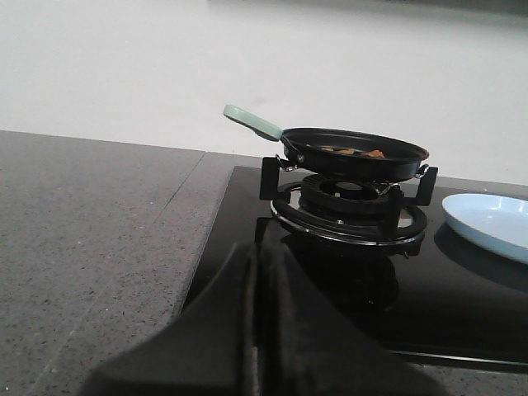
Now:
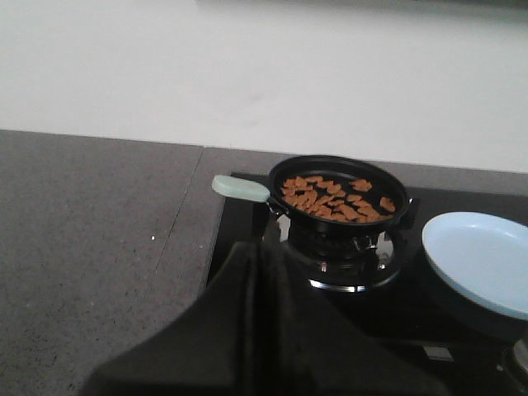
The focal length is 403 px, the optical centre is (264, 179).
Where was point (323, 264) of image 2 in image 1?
[339, 221]
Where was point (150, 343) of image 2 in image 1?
on the gripper
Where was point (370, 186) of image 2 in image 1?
[383, 155]
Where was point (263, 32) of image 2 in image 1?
[270, 35]
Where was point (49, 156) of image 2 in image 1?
[45, 147]
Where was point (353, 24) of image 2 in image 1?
[356, 29]
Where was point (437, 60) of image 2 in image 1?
[438, 66]
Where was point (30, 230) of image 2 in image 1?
[16, 190]
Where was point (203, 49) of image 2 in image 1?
[211, 50]
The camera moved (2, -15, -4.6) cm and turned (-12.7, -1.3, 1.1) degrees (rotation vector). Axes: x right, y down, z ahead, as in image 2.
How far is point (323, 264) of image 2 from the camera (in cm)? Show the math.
Same point in image 1: (339, 221)
Lens distortion: small
Without the rotation = (339, 221) rotated by (12.7, 1.3, -1.1) degrees = (349, 130)
Disparity in y = 130 - 264 = -134 px
Pixels from centre = 130 - 179 = -49 px
Depth = (focal length * move down - pixels from centre * move ahead) / disparity = (403 * (-15) - (-49) * (-4.6)) / (-134) = (-6045 - 225.4) / (-134) = -6270.4 / (-134) = 46.8 cm
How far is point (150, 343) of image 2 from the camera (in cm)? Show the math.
Same point in image 1: it moves with the camera, so can't triangulate
Depth ≈ 6.5 cm
